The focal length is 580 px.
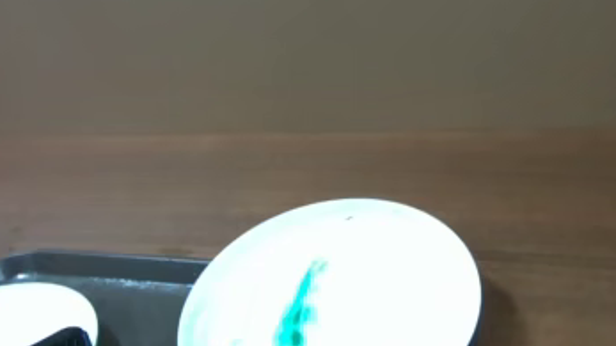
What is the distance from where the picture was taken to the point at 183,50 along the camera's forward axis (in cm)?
67.6

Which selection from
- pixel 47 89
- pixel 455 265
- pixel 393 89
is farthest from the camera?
pixel 47 89

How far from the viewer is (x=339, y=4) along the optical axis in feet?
1.926

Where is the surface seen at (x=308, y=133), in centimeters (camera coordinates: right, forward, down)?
(0.2, 67.6, -4.6)

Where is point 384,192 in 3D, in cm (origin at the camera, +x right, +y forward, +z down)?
(7.1, 52.5, 1.8)

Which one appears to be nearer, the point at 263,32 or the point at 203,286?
the point at 203,286

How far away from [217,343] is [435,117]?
0.355 m

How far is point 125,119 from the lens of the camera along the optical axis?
0.754 meters

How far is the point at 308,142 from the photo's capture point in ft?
2.148

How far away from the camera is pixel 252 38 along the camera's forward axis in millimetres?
640

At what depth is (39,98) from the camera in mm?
783

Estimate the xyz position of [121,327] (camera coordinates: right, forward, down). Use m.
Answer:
(-0.126, 0.418, 0.106)

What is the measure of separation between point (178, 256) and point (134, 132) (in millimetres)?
316

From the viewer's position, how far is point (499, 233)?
43.6cm

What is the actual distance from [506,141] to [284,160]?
233mm

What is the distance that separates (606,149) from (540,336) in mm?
261

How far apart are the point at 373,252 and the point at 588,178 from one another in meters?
0.222

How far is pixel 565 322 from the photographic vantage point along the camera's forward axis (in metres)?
0.342

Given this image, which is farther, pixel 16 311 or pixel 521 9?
pixel 521 9

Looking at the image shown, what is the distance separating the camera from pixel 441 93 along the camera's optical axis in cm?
59.8

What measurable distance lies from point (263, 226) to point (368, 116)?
260mm

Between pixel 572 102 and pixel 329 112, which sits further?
pixel 329 112

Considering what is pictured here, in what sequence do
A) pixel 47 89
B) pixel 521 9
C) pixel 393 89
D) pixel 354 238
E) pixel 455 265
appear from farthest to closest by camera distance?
pixel 47 89 → pixel 393 89 → pixel 521 9 → pixel 354 238 → pixel 455 265
